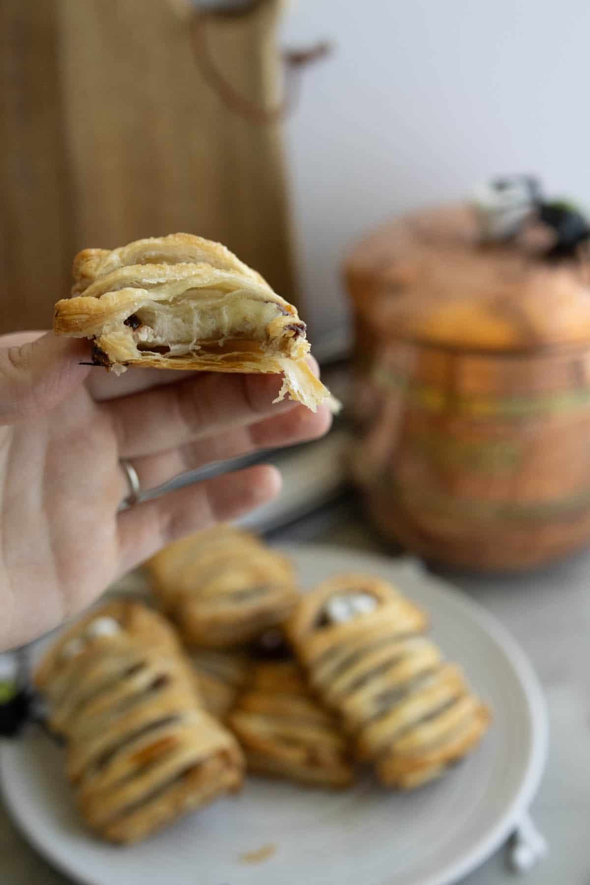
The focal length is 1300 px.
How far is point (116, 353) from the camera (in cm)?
32.7
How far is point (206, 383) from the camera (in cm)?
42.3
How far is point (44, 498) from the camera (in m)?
0.417
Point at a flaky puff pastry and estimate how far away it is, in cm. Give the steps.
Pixel: (186, 313)
Edges: (74, 281), (308, 348)
Size in pixels = sqrt((308 - 74)**2 + (348 - 281)**2) = 243 px
Actual size ~ 6.3 cm
Depth = focal length * actual size / size in pixels = 1300 * 6.3 / 243 = 33.7 cm
